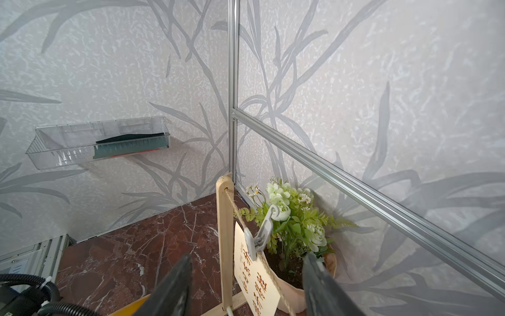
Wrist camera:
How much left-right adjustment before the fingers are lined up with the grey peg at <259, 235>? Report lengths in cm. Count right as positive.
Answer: 1.5
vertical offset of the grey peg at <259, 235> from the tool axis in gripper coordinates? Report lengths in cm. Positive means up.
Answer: -8.9
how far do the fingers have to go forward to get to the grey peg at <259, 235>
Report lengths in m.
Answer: 0.095
